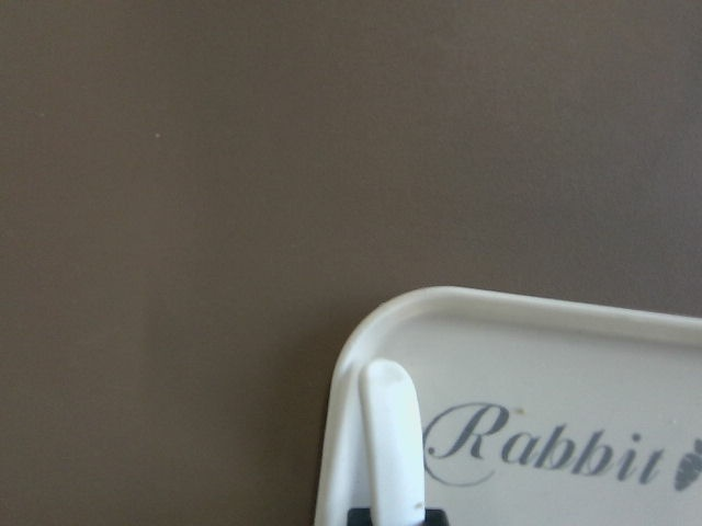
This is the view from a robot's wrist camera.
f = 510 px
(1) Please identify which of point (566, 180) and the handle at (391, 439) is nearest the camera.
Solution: handle at (391, 439)
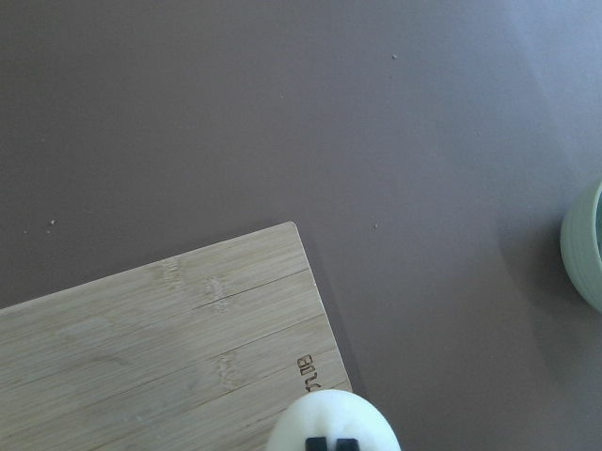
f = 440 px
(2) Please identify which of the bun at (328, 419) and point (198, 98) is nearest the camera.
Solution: bun at (328, 419)
